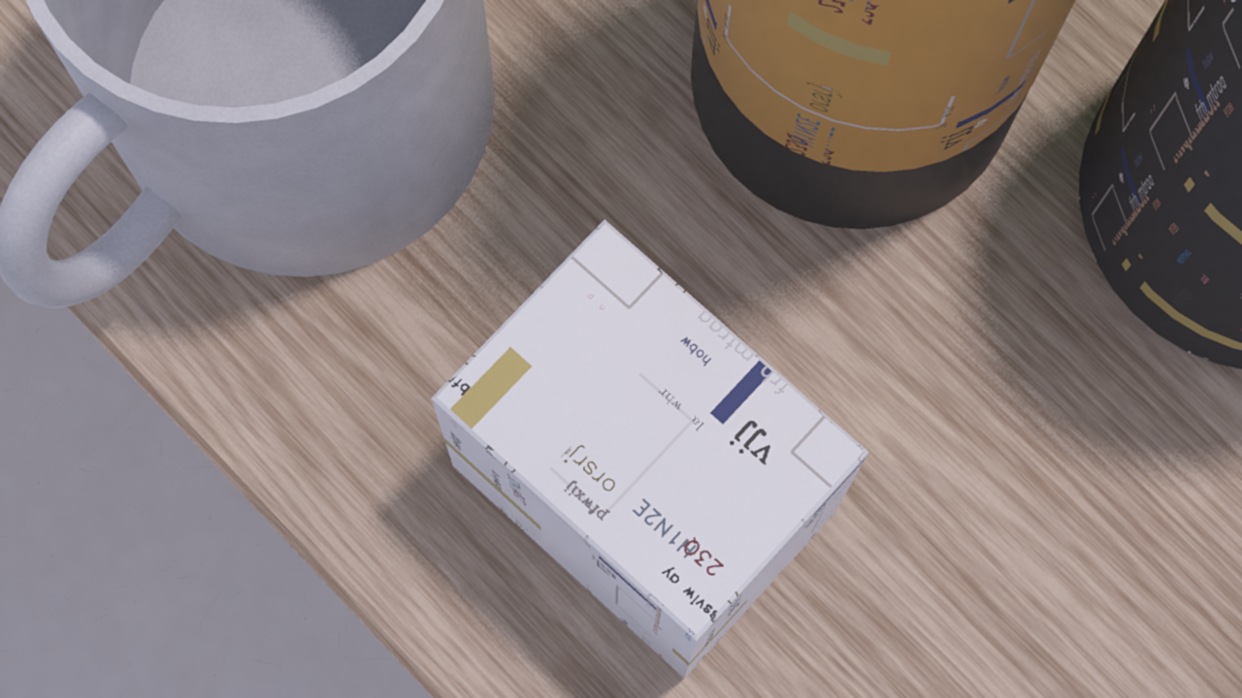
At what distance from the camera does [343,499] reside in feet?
1.60

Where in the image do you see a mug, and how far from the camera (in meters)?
(260, 163), 0.427 meters

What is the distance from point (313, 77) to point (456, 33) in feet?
0.28

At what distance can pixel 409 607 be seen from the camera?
1.582 feet

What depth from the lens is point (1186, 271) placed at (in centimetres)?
45.6

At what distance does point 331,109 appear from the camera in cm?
41.0

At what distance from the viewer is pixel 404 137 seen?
444 mm

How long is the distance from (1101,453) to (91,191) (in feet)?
0.78

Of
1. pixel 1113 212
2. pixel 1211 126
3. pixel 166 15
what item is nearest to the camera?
pixel 1211 126

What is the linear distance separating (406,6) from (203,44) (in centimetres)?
4.8

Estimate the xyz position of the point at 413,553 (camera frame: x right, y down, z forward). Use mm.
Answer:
(-45, 45, 485)

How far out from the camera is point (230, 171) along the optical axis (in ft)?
1.42

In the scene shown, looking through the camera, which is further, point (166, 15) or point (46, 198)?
point (166, 15)

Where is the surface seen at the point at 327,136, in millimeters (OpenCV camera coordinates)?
(-56, -41, 421)

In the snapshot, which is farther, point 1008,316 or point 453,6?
point 1008,316

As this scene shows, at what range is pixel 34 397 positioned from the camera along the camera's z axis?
1.44 m

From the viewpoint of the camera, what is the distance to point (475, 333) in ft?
1.63

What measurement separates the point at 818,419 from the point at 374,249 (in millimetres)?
121
